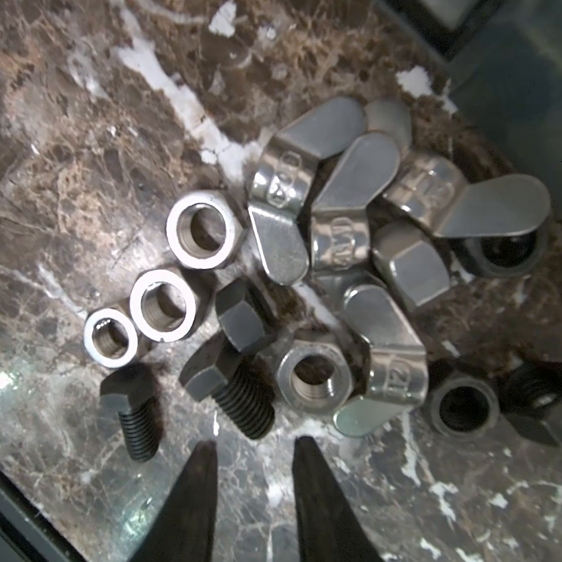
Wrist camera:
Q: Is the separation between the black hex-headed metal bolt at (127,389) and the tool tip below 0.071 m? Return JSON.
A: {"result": true}
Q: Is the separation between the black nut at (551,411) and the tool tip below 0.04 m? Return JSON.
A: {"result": false}
